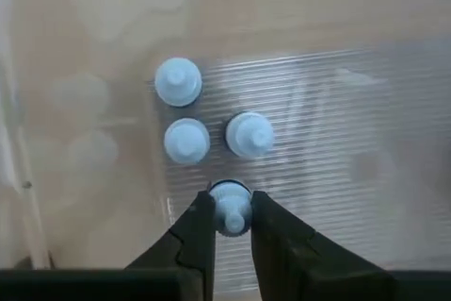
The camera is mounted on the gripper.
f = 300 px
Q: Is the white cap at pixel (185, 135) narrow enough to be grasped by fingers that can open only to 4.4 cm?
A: yes
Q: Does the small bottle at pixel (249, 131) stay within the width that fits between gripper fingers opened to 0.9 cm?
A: no
